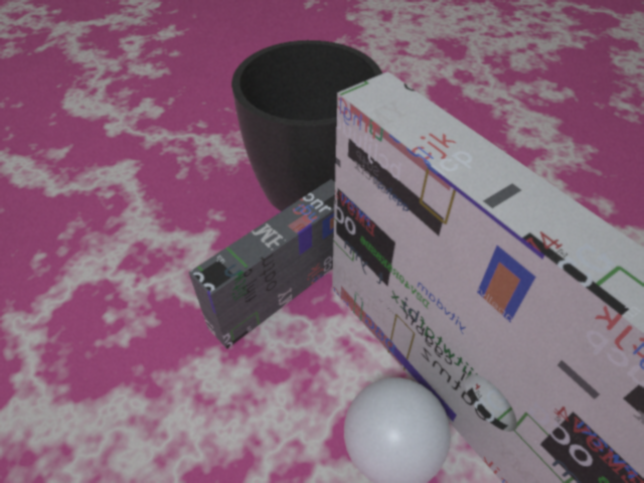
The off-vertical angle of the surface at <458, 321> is 0°.
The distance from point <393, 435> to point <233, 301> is 4 inches.
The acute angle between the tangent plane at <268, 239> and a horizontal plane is 0°.
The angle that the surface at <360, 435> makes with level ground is 52°.
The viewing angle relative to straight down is 40°.
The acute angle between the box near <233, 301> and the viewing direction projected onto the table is 47°.
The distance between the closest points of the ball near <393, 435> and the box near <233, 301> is 3 inches.
